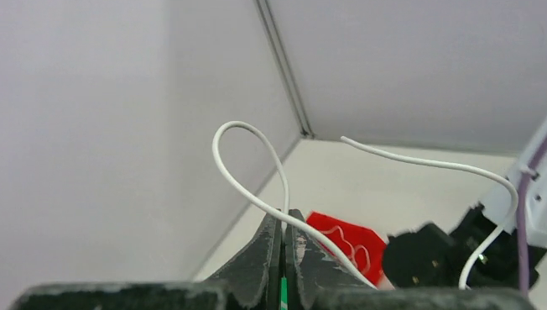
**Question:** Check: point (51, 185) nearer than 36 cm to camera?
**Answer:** no

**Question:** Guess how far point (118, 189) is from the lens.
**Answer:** Roughly 70.3 cm from the viewpoint.

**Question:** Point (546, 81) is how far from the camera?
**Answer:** Looks like 72.7 cm.

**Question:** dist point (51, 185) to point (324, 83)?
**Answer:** Around 71.0 cm.

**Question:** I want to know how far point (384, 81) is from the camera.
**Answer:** The camera is 92.9 cm from point (384, 81).

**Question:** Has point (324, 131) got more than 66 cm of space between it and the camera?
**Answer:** yes

